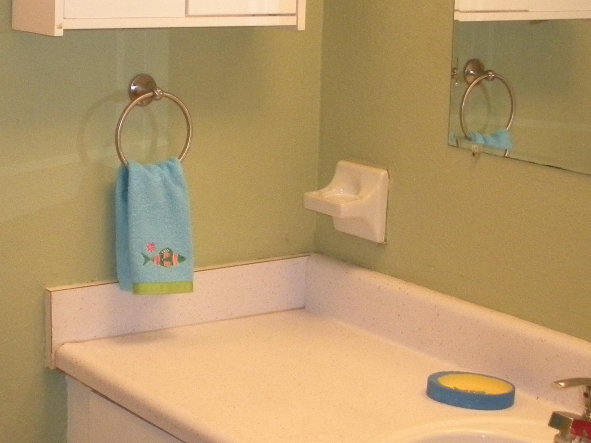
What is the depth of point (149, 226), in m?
2.33
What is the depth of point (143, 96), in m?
2.31
